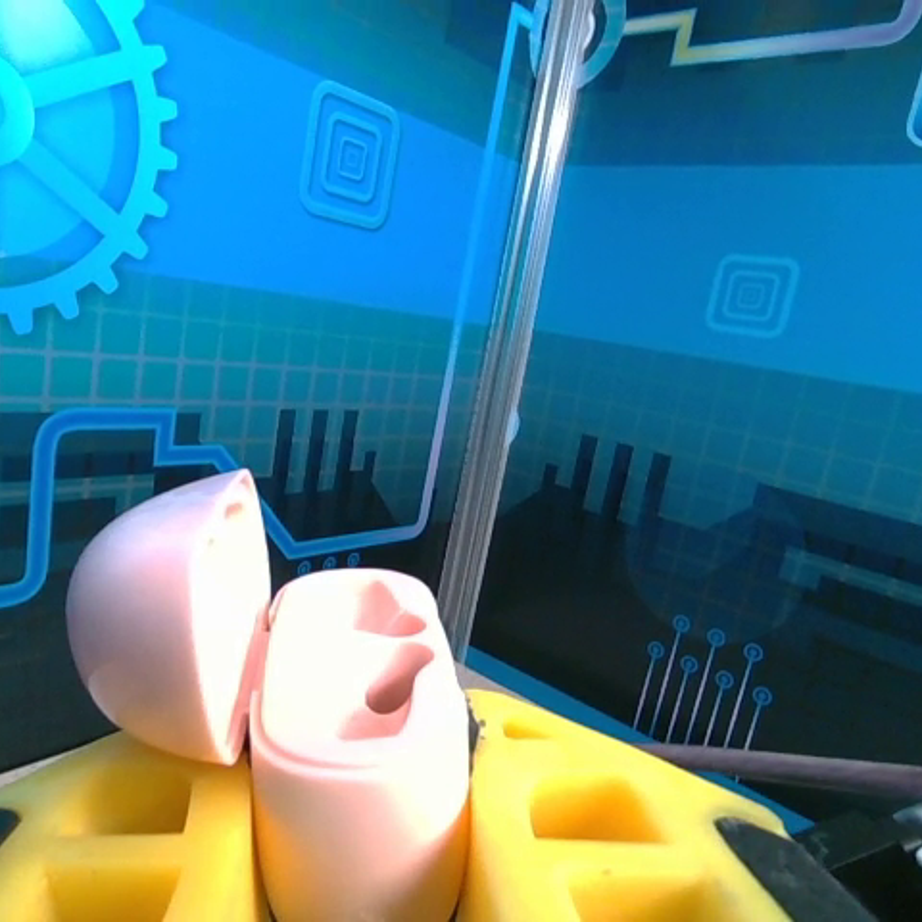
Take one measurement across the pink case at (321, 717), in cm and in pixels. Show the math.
Physical span ≈ 4.7 cm
Edges: (142, 503), (460, 882)
Apparent span = √((460 − 142)² + (882 − 503)²) = 495 px
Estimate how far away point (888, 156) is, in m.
0.649
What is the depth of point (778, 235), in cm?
71.2
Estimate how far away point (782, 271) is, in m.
0.710
